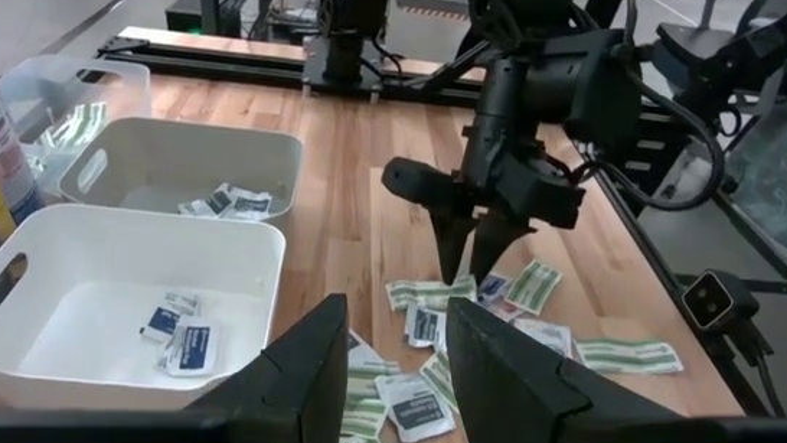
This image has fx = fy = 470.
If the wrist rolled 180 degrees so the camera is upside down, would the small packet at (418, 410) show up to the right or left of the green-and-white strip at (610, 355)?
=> Right.
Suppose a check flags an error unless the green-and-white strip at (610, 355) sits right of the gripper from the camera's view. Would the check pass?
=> Yes.
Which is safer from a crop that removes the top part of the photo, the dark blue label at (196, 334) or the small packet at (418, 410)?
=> The small packet.
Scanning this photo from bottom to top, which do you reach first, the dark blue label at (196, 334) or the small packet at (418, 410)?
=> The small packet.
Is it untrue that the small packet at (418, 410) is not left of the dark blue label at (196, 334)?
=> No.
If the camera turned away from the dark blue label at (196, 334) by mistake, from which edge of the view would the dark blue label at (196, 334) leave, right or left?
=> Left.
